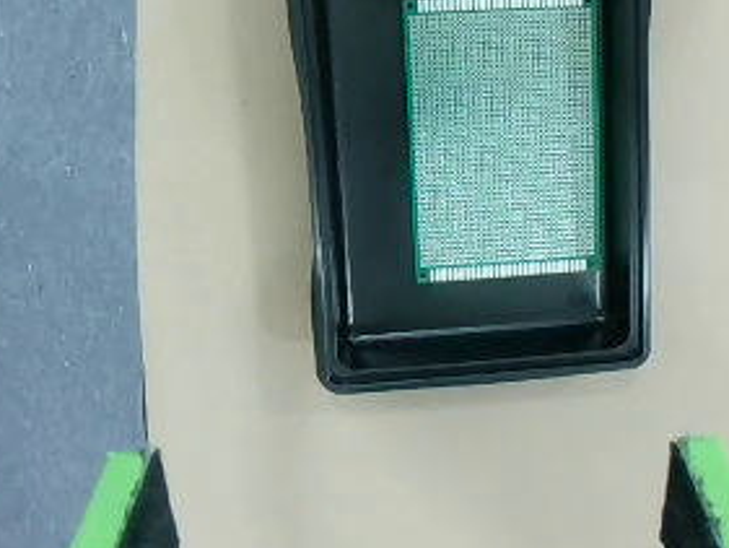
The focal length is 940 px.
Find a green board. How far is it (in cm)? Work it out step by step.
Location: (501, 136)
Edge pixels: (411, 141), (597, 134)
Size in the image = sqrt((597 - 411)^2 + (141 - 134)^2) = 186 px
Physical size: about 7.9 cm
Depth = focal length * physical size / size in the image = 940 * 7.9 / 186 = 39.9 cm
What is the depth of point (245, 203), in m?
0.39
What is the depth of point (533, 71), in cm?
38.2
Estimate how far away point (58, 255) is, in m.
1.27
